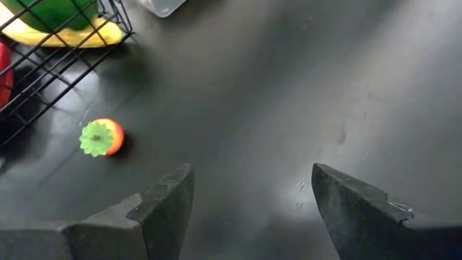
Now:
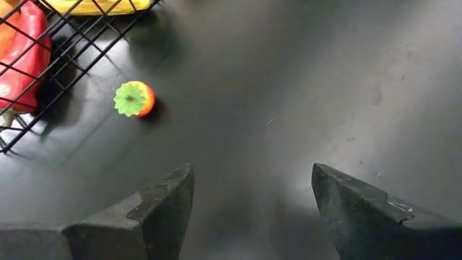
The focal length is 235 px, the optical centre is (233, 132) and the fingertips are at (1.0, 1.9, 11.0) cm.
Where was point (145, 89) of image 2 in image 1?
[113, 128]
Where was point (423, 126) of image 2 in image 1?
[382, 165]
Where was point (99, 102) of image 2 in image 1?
[64, 137]
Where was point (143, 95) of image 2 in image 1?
[111, 134]
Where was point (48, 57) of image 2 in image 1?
[8, 95]
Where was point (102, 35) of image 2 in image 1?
[70, 66]
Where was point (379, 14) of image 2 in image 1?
[341, 57]
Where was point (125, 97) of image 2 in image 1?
[92, 137]
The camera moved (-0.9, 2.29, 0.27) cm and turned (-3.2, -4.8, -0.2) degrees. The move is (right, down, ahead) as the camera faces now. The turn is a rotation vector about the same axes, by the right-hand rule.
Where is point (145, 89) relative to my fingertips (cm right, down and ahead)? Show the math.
Match in image 1: (113, 128)
Lens distortion: small
Without the rotation = (113, 128) rotated by (3.2, 4.8, 0.2) degrees = (137, 115)
Shift in y = 115 - 89 = 26 px
Pixels from centre = 115 - 132 = -17 px
Depth = (focal length * move down - pixels from centre * move ahead) / shift = (235 * 2.29 - (-17) * 0.27) / 26 = (538.15 - (-4.59)) / 26 = 542.74 / 26 = 20.9 cm
Right of the camera = (x - centre x) * depth / focal length = (145 - 233) * 20.9 / 235 = -7.8 cm
Down from the camera = (y - centre y) * depth / focal length = (89 - 132) * 20.9 / 235 = -3.8 cm
Offset = (right, down, depth) - fingertips = (-7.8, -3.8, 20.9) - (1.0, 1.9, 11.0) = (-8.8, -5.7, 9.9) cm
Would closing now pinch that exact spot? no
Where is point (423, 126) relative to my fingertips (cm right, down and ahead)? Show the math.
Match in image 1: (382, 165)
Lens distortion: small
Without the rotation = (382, 165) rotated by (3.2, 4.8, 0.2) degrees = (410, 154)
Shift in y = 154 - 126 = 28 px
Pixels from centre = 154 - 132 = 22 px
Depth = (focal length * move down - pixels from centre * move ahead) / shift = (235 * 2.29 - 22 * 0.27) / 28 = (538.15 - 5.94) / 28 = 532.21 / 28 = 19.0 cm
Right of the camera ≈ 15.6 cm
Down from the camera ≈ -0.5 cm
Offset = (right, down, depth) - fingertips = (15.6, -0.5, 19.0) - (1.0, 1.9, 11.0) = (14.6, -2.4, 8.0) cm
Would closing now pinch that exact spot? no
